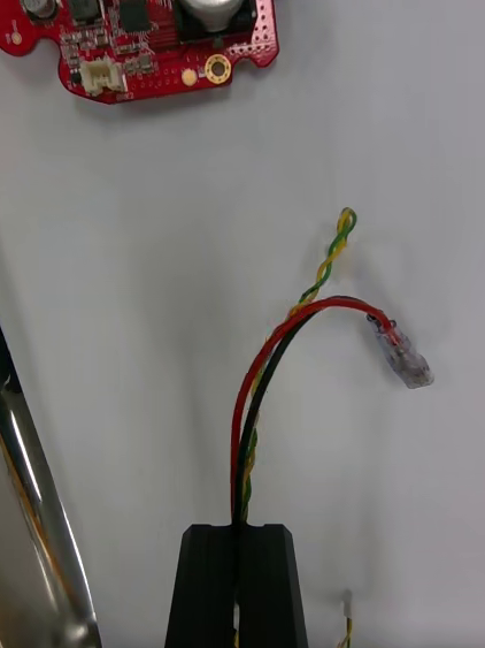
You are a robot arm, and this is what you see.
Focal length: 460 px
Need the camera-distance difference: pixel (129, 449) minus the round red circuit board near (145, 6). I need it in centimeters. Say it as you would aloud.
Answer: Five centimetres.
How far does the camera sit from pixel (115, 283) (centimeters)? Say it as you would aloud.
Answer: Thirteen centimetres.
what depth is pixel (182, 227) at
I need it in centimeters. Say it as you would aloud.
Answer: Twelve centimetres.
Report the point-to-point distance between pixel (129, 449) and the round red circuit board near (145, 6). I need it in centimeters. Say it as you would aloud.
Answer: Twelve centimetres.
Find the distance between pixel (232, 257) and the camera. I need it in centimeters. Say it as you would aloud.
Answer: Twelve centimetres.
Estimate the camera's range to pixel (397, 56). I need it in centimeters. Say it as you would aloud.
Answer: Ten centimetres.
